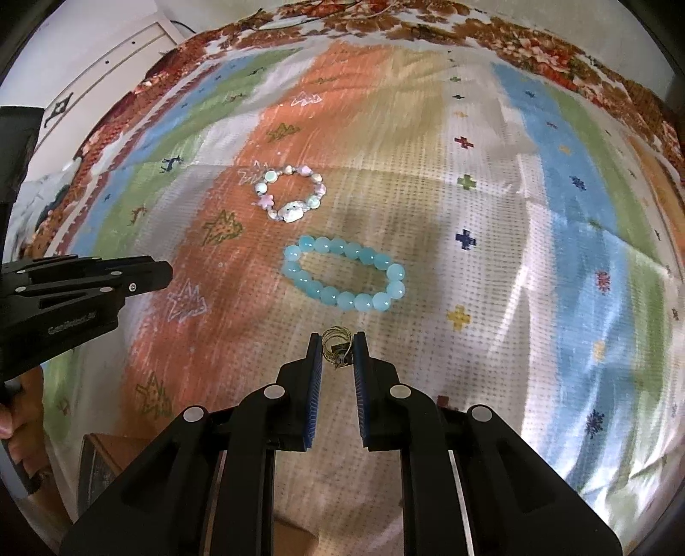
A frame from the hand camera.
The distance between the lens and the surface at (488, 325) is 5.7 inches.
Looking through the camera, the surface at (154, 296) is about 7.1 inches away.
The straight-line distance between the surface at (194, 104) and the surface at (552, 309) is 22.2 inches.
The direct distance between the surface at (488, 325) and the surface at (517, 273) works out to 1.8 inches.
Seen from the camera, the surface at (194, 104) lies at a depth of 13.3 inches.
Looking through the camera, the surface at (336, 289) is about 6.5 inches away.
